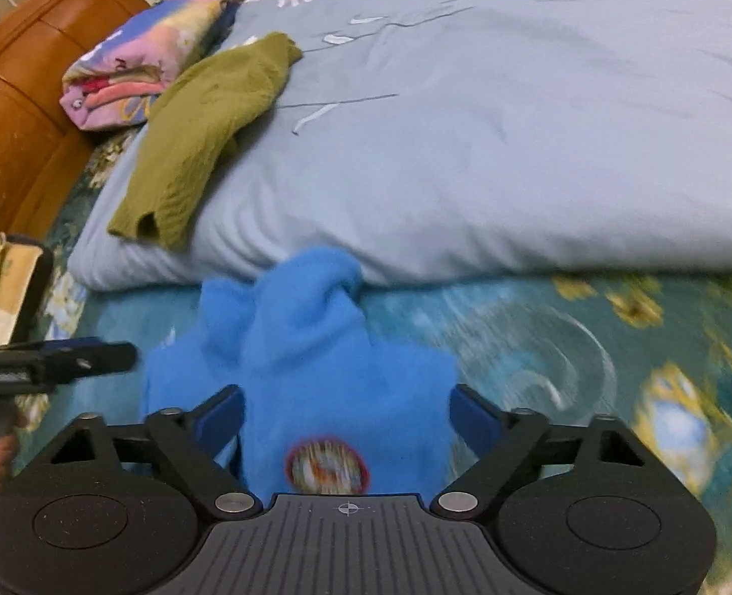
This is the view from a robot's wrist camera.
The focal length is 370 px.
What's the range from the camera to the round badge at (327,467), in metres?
0.225 metres.
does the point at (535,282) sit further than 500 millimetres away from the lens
No.
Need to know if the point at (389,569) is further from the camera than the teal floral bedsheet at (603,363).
No.
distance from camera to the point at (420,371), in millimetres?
226 millimetres.
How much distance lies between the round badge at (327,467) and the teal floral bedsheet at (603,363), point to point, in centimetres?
19.8 centimetres.
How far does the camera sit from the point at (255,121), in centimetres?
43.2 centimetres.
